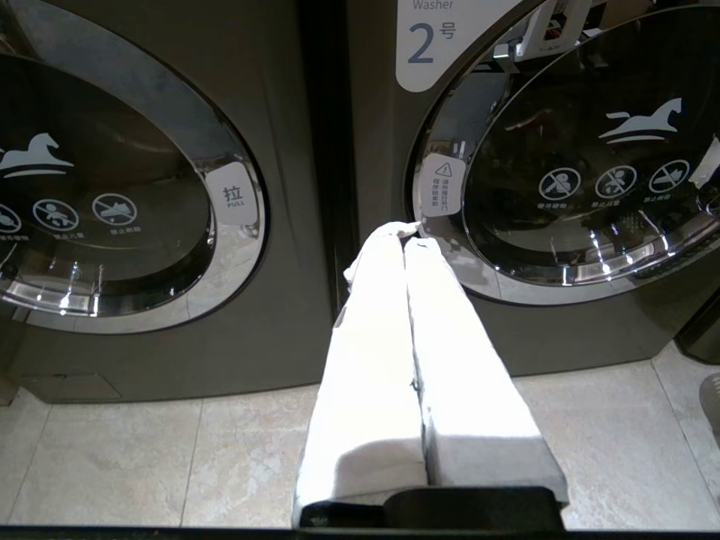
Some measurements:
Operator: Quick check: width of the torn white sticker near <442, 169>? Answer in cm. Roughly is fine.
Robot: Just about 6cm.
Operator: Compute the depth of the torn white sticker near <442, 169> in camera coordinates. Answer in cm. Roughly is fine.
Robot: I'd estimate 61cm.
